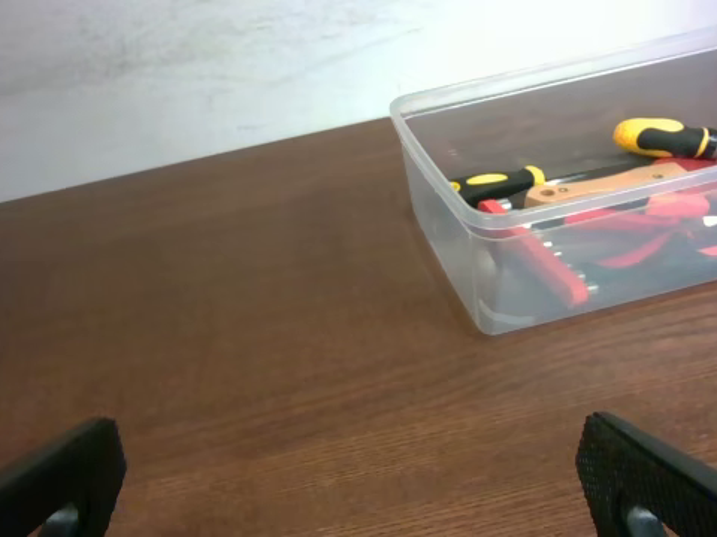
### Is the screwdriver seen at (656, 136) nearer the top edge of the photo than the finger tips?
Yep

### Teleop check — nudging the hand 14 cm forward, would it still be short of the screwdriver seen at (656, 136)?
Yep

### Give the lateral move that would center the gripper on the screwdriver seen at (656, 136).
Right: 25.0 cm

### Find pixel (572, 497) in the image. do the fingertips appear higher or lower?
Higher

